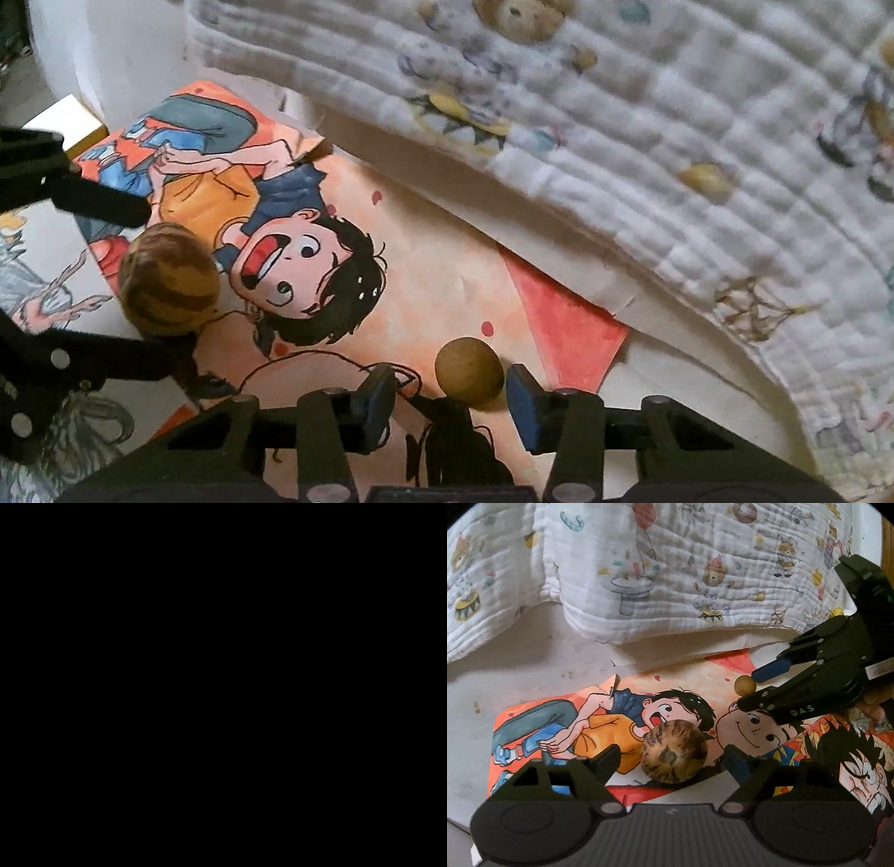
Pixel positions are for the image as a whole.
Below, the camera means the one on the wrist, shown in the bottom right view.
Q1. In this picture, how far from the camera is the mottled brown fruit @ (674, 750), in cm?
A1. 14.5 cm

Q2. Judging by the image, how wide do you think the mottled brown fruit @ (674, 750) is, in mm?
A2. 50 mm

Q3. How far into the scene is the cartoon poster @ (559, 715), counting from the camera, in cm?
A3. 20.8 cm

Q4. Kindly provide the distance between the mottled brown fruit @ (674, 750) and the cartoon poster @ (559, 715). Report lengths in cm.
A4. 14.4 cm

